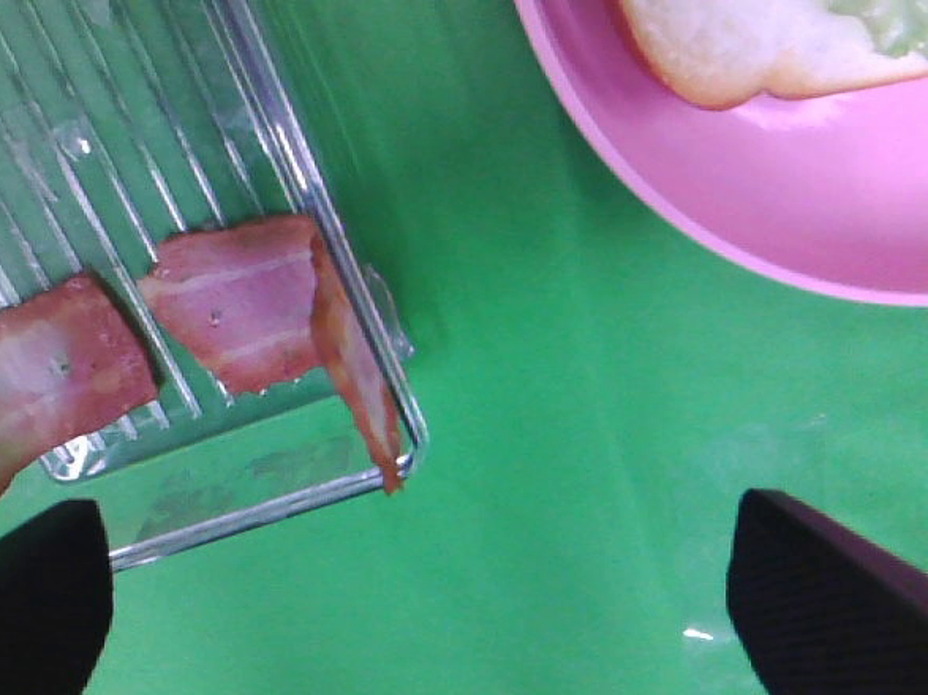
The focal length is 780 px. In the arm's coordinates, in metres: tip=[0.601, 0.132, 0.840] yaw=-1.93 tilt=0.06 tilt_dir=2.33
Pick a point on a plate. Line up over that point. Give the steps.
Plate: pixel (807, 190)
Spot straight below the gripper: (423, 296)
Error right in the picture: about 0.097 m
Error up in the picture: about 0.035 m
Picture right, in the arm's axes = (cos(yaw), sin(yaw)) = (cos(-1.93), sin(-1.93)) = (-0.352, -0.936)
Picture up, in the arm's axes = (-sin(yaw), cos(yaw)) = (0.936, -0.352)
Move = error right * picture right + error up * picture up = 0.097 * (-0.352, -0.936) + 0.035 * (0.936, -0.352) = (-0.001, -0.103) m
New position = tip + move = (0.601, 0.132) + (-0.001, -0.103) = (0.600, 0.029) m
Length of the move = sqrt((-0.001)^2 + (-0.103)^2) = 0.103 m
Lined up already (within 0.02 m)? 0.103 >= 0.02, so no
